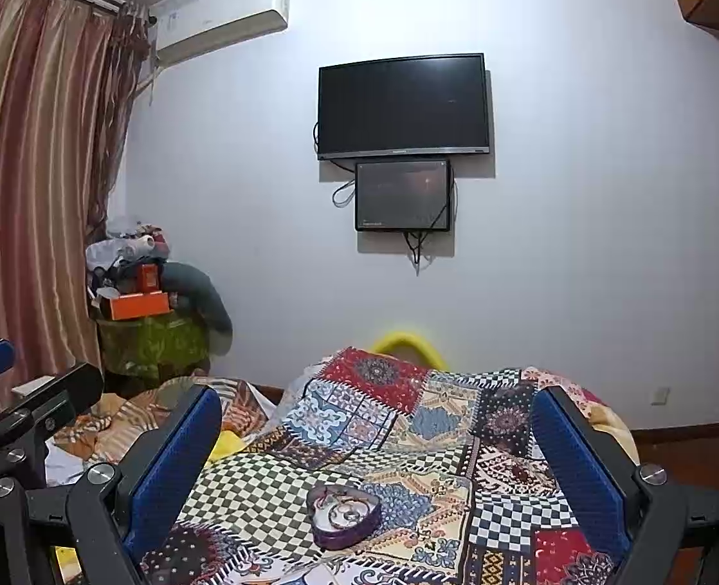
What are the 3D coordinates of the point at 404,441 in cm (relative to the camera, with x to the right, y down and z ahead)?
(9.2, 31.2, 78.8)

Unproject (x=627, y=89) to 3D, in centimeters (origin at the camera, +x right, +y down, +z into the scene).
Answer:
(115.0, -86.9, 126.0)

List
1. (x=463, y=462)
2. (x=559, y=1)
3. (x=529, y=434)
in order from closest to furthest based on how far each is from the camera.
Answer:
1. (x=463, y=462)
2. (x=529, y=434)
3. (x=559, y=1)

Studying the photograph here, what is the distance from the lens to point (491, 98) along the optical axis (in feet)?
4.792

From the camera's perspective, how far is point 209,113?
1.872 meters

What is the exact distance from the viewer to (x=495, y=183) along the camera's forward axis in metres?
1.516

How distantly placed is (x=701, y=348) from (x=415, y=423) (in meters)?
1.521

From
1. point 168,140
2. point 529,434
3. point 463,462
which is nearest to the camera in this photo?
point 463,462

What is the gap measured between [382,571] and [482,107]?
1.560m

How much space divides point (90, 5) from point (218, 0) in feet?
2.850

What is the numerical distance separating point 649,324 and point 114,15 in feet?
11.207

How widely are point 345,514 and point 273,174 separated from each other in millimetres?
1633

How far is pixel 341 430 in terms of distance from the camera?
0.792m

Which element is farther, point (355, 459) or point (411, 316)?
point (411, 316)

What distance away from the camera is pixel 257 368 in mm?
1983

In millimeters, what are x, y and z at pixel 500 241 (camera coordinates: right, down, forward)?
(573, -209, 1547)

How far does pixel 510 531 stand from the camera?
42.7 cm

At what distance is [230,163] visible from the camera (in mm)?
1867

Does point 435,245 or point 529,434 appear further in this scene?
point 435,245

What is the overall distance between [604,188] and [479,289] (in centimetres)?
69.6

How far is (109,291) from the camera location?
63.81 inches

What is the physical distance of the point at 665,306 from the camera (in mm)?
1354
